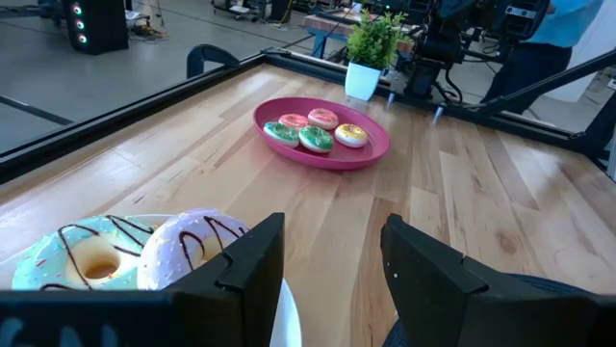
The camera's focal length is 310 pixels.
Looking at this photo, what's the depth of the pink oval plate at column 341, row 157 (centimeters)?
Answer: 43 cm
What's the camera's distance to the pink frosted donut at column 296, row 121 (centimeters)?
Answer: 45 cm
